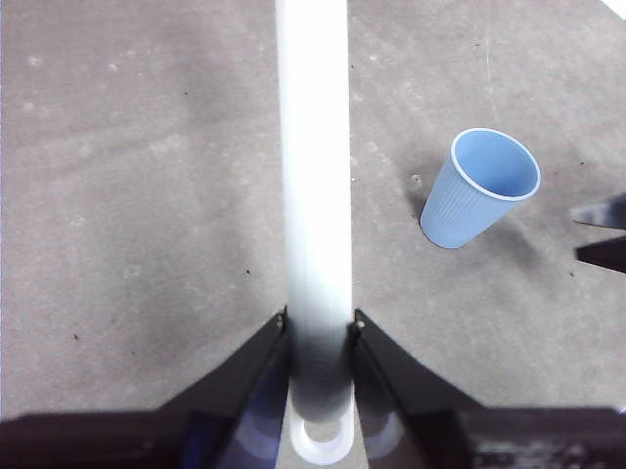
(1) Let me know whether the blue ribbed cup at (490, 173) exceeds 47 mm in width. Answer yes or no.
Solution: Yes
